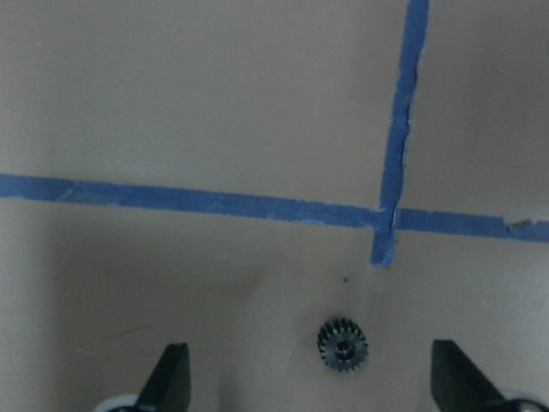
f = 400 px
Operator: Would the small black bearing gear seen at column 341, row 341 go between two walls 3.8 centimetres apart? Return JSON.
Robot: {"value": true}
